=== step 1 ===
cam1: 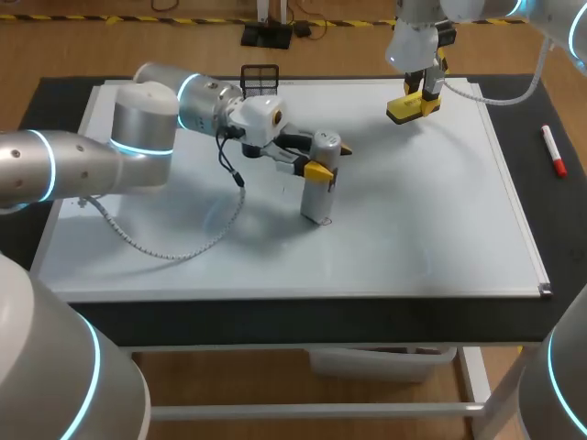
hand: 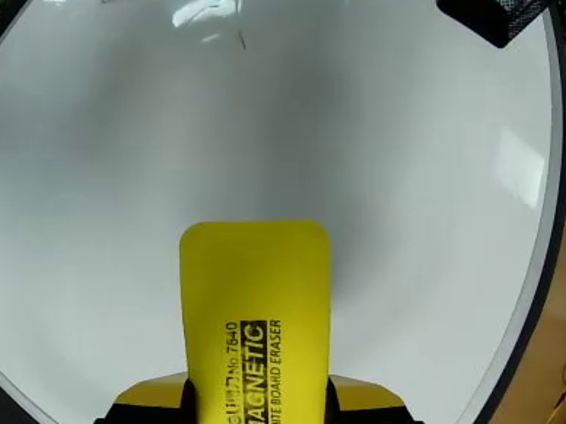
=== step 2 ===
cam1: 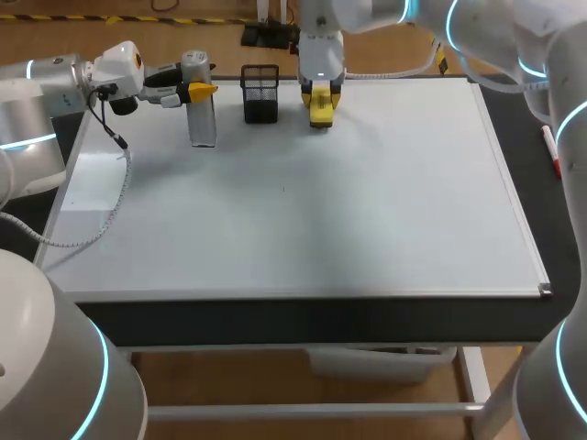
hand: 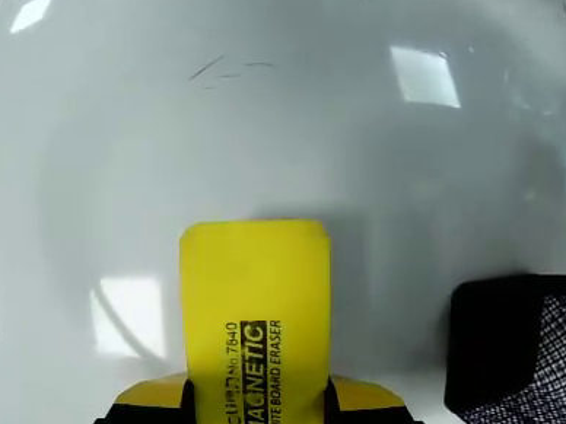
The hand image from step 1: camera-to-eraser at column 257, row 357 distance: 8.6 centimeters
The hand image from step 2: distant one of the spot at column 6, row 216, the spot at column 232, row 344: the spot at column 6, row 216
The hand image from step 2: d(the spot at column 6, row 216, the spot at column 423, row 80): 26.5 centimeters
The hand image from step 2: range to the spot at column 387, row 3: 16.7 centimeters
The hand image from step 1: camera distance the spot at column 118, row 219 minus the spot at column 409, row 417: 11.0 centimeters
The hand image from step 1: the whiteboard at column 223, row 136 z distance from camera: 18.3 centimeters
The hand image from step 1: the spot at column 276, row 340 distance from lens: 8.7 centimeters
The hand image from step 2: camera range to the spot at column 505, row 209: 14.7 centimeters
